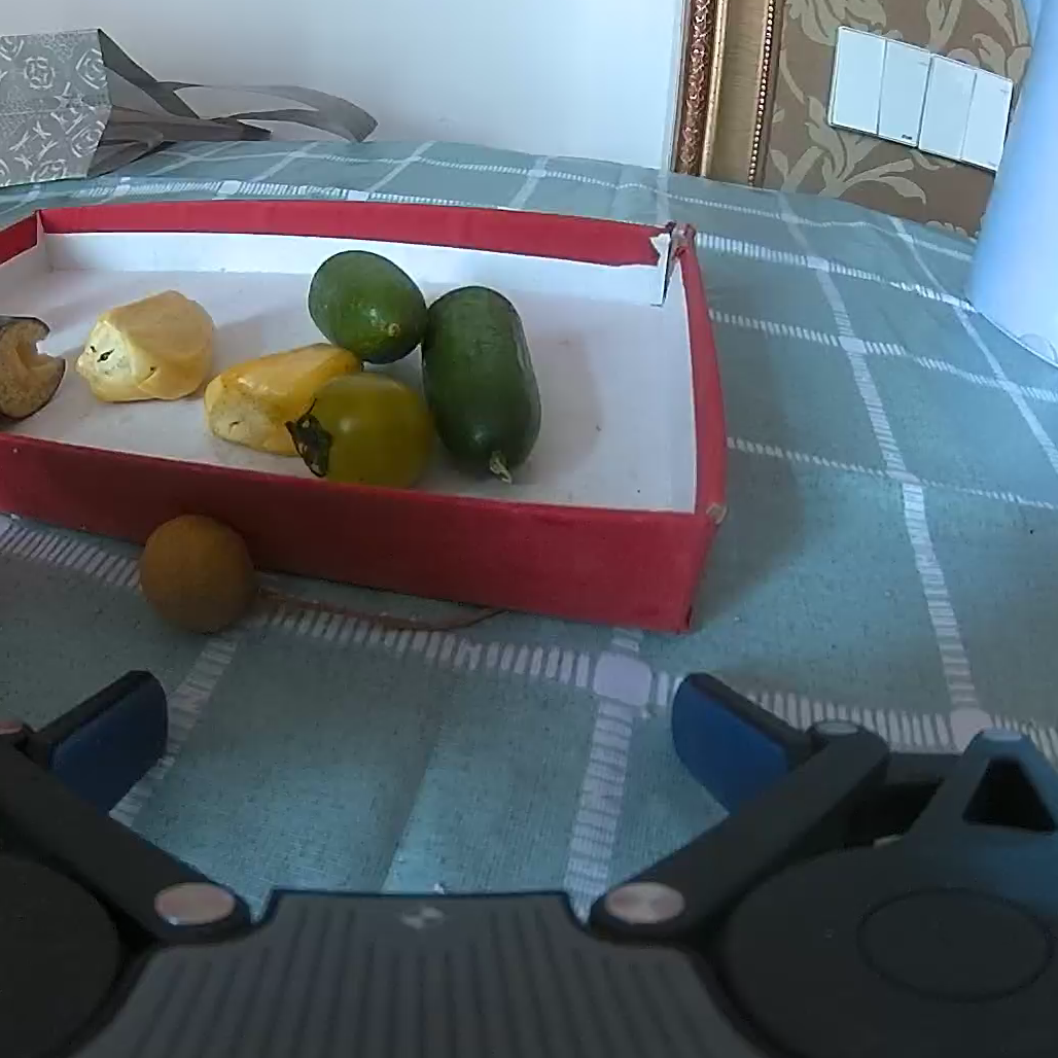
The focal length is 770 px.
<question>What would you say the width of the small brown fruit located at x=199, y=580 is? Answer in a sentence.</question>
<answer>A gripper closing on the small brown fruit located at x=199, y=580 needs an opening of about 2.7 cm.</answer>
<question>Which has more distance from the camera: the small brown fruit located at x=199, y=580 or the green tomato located at x=365, y=432? Answer in a sentence.</question>
<answer>Out of the green tomato located at x=365, y=432 and the small brown fruit located at x=199, y=580, the one further from the camera is the green tomato.</answer>
